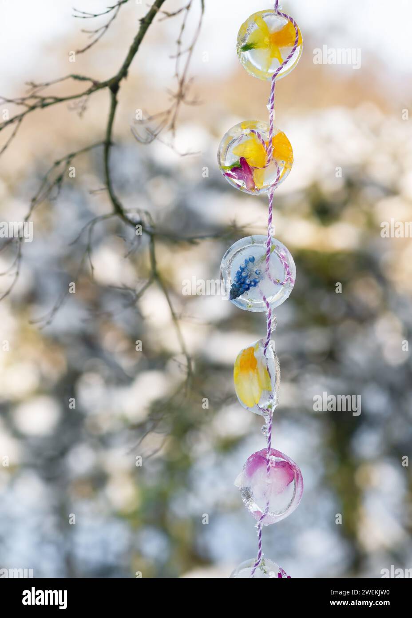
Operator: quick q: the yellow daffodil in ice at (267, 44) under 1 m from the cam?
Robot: Yes.
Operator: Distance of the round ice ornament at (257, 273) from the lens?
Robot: 0.68 m.
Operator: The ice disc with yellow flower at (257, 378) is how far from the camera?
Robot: Maybe 0.68 m.
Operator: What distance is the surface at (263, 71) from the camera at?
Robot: That's 0.67 m.
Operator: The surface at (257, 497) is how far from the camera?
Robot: I'd estimate 0.69 m.
